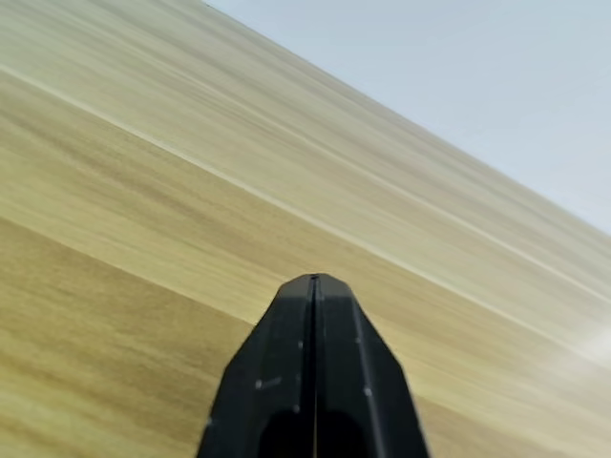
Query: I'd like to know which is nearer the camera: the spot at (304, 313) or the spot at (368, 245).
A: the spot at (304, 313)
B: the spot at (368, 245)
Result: A
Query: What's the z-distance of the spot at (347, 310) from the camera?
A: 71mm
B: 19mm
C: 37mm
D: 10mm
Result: A
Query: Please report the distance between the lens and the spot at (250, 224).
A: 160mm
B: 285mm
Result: A
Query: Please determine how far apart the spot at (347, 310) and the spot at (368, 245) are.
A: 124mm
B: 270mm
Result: A
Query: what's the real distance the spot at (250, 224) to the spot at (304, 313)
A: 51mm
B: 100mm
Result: B
